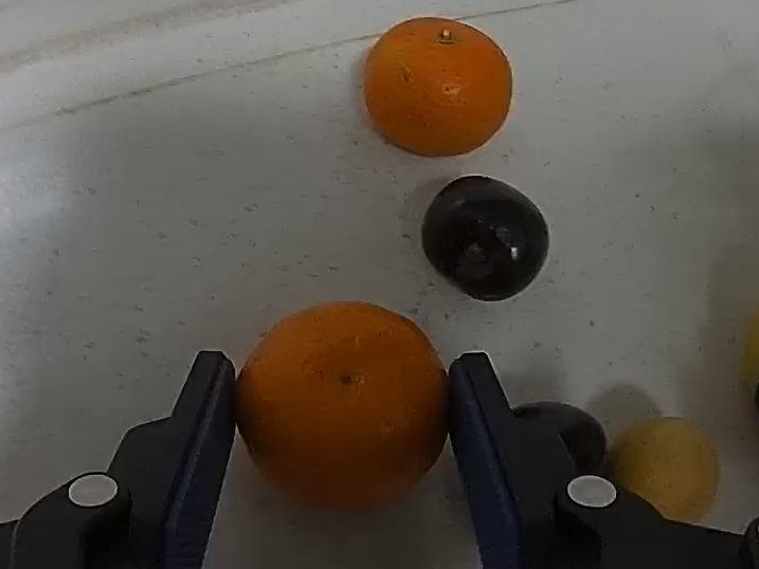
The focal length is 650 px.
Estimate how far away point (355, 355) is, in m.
0.110
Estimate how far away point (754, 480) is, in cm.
13.7
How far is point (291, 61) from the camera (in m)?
0.204
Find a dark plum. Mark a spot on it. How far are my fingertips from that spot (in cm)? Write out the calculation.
Where the fingertips would meet: at (340, 373), depth ~ 13.1 cm
Dark plum: at (484, 238), depth ~ 14.4 cm
Forward = object depth - fingertip depth = 14.4 - 13.1 = 1.3 cm
Right of the fingertips ~ 3.2 cm
Down from the fingertips ~ -2.7 cm
Straight-line distance = sqrt(forward**2 + right**2 + down**2) = sqrt(1.3**2 + 3.2**2 + (-2.7)**2) = 4.4 cm
